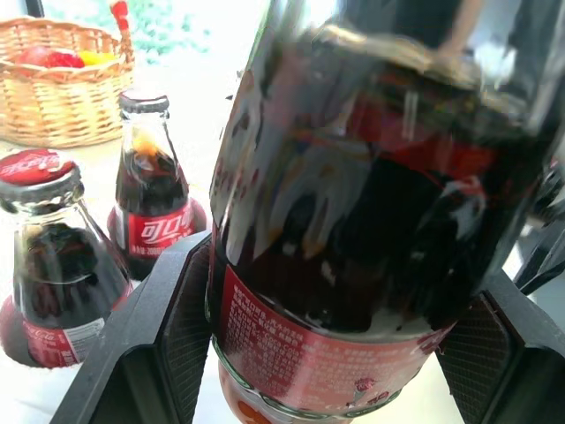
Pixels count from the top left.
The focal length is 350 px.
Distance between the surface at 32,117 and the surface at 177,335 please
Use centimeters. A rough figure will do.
Going straight from the surface at 32,117 to the surface at 177,335 covers 45 centimetres.
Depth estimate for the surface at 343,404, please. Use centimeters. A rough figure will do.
In camera coordinates, the surface at 343,404 has a depth of 7 centimetres.
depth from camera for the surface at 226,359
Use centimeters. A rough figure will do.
The surface at 226,359 sits 7 centimetres from the camera.
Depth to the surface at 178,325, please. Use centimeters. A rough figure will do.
The z-distance from the camera to the surface at 178,325 is 6 centimetres.
